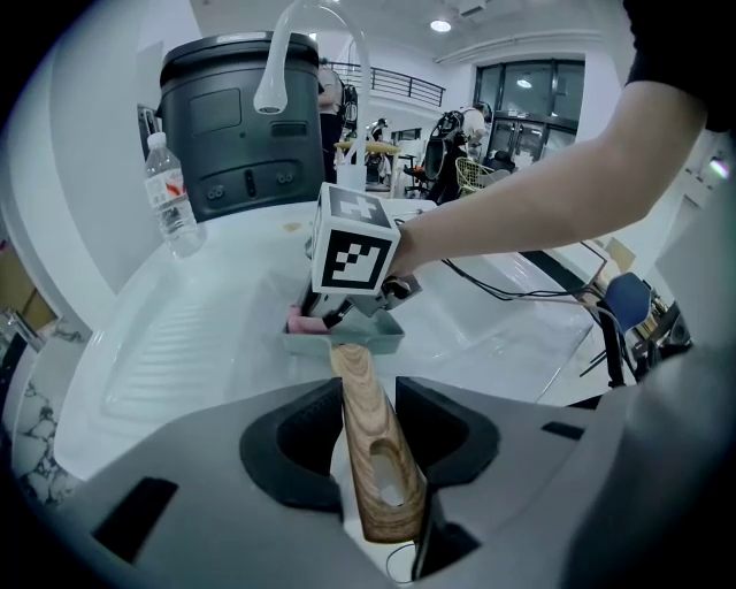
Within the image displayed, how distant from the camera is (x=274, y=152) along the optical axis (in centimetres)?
42.7

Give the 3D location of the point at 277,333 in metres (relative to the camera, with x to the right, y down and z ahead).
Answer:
(-0.144, 0.063, 0.248)

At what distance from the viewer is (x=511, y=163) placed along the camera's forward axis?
2.10 metres

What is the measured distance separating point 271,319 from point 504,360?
36.5 cm

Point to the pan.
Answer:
[374, 335]

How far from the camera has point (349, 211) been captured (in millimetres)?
130

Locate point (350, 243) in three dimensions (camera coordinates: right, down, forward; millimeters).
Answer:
(-15, -38, 129)

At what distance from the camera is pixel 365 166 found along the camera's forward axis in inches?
11.34

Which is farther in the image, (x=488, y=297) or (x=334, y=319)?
(x=488, y=297)

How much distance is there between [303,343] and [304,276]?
189mm

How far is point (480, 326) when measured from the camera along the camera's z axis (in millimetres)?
282

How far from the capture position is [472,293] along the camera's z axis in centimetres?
30.9

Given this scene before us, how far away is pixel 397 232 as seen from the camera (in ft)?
0.45

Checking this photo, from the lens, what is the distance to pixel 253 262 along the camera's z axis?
30.1 cm

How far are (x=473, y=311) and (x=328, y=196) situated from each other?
0.31m

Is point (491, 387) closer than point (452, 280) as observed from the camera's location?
Yes

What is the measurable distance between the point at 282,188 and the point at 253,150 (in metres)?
0.16
